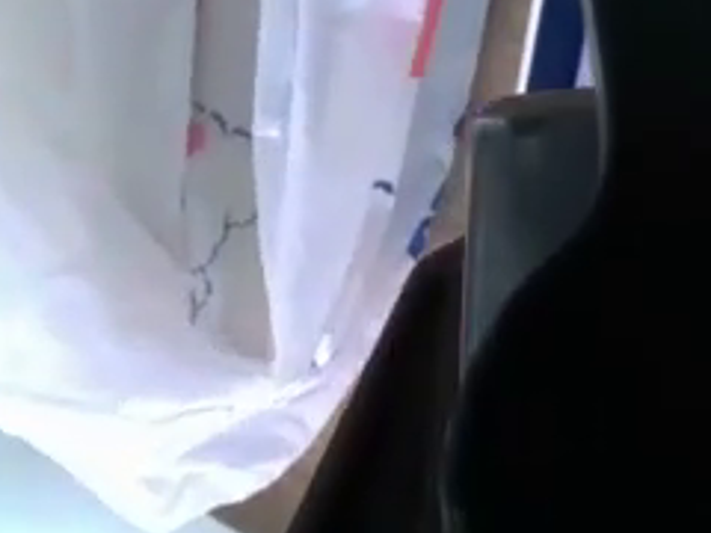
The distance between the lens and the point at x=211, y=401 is 25.9 cm.
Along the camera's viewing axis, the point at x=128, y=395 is 26.8 cm out.
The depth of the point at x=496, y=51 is 28.9 cm.
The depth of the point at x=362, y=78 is 24.3 cm.
